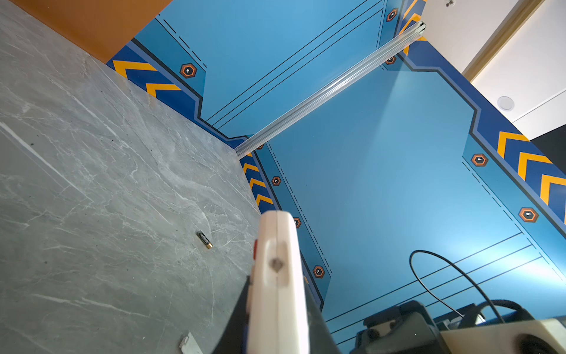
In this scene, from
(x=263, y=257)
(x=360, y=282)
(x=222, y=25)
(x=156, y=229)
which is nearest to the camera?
(x=263, y=257)

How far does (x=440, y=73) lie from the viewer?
0.775 metres

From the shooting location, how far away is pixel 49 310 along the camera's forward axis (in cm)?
19.3

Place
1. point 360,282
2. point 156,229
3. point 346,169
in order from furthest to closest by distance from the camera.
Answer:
point 346,169 > point 360,282 > point 156,229

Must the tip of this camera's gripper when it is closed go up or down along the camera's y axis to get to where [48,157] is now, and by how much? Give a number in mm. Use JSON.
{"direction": "up", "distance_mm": 69}

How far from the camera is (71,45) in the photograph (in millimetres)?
376

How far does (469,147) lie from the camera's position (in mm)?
696

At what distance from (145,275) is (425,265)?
2.659 ft

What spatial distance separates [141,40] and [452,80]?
102.8 cm

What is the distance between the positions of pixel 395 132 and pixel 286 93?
1.510 feet

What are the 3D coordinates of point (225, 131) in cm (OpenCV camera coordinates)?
(-21.5, -16.9, 85.6)

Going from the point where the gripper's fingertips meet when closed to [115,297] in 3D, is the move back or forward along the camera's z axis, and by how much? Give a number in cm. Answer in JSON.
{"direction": "forward", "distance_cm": 15.1}

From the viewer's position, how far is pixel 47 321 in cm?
18.9

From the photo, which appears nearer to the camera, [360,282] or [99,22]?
[99,22]

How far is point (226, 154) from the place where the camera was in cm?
81.2

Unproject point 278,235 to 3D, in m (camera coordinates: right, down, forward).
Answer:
(0.001, 0.021, 0.073)

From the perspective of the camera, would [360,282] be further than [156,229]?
Yes

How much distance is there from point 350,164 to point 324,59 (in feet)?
1.308

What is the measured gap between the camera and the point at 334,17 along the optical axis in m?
0.631

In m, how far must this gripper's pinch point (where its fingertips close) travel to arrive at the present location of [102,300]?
0.261

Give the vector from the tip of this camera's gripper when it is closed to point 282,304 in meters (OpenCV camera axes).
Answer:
(0.003, -0.017, -0.040)

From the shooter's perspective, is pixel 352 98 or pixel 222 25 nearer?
pixel 222 25

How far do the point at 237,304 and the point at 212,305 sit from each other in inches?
14.44

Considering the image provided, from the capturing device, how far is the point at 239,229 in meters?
0.606

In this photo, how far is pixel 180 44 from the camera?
19.66 inches

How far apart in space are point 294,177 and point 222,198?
38.6 cm

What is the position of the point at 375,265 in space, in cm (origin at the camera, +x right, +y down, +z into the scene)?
(36.3, 31.5, 72.1)
